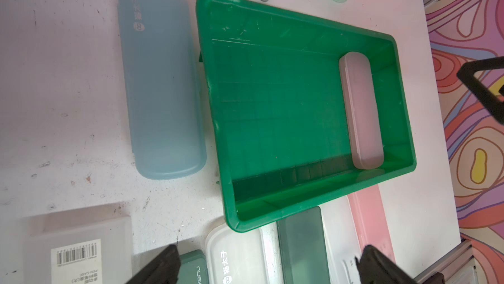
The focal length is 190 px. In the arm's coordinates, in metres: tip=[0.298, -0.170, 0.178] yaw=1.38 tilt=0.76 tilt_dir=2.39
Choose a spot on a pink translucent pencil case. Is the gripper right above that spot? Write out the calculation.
Pink translucent pencil case: pixel (354, 65)
Where the gripper would land: (210, 210)
Error right in the image ≈ 0.255 m
Error up in the image ≈ 0.241 m
Image right, in the arm's axes = (cos(yaw), sin(yaw)) = (cos(1.38), sin(1.38)) = (0.190, 0.982)
Image up, in the arm's axes = (-sin(yaw), cos(yaw)) = (-0.982, 0.190)
Move = error right * image right + error up * image up = 0.255 * (0.190, 0.982) + 0.241 * (-0.982, 0.190) = (-0.188, 0.296) m
Goal = tip + move = (0.298, -0.170) + (-0.188, 0.296) = (0.110, 0.126) m
Distance to move = sqrt((-0.188)^2 + 0.296^2) = 0.351 m
Lined up (within 0.02 m)? 0.351 >= 0.02, so no
